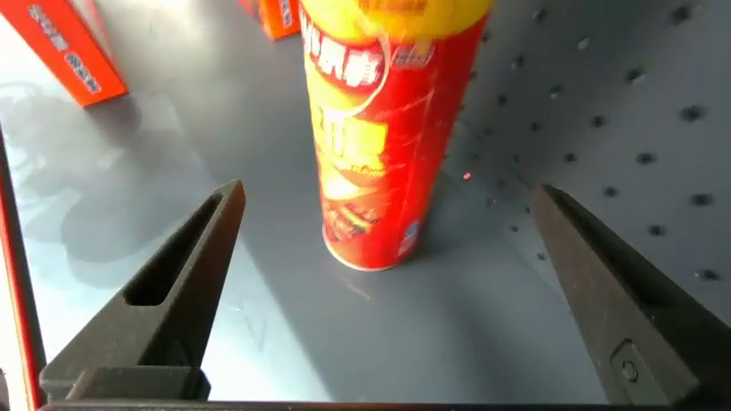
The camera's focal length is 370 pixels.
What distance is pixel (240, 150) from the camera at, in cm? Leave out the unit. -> 31.4
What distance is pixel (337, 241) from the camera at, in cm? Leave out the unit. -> 23.6
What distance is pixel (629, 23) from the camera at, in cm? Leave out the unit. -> 13.7
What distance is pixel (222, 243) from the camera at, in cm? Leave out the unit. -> 9.9
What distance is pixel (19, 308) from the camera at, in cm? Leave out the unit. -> 23.8
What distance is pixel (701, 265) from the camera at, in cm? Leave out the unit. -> 15.7
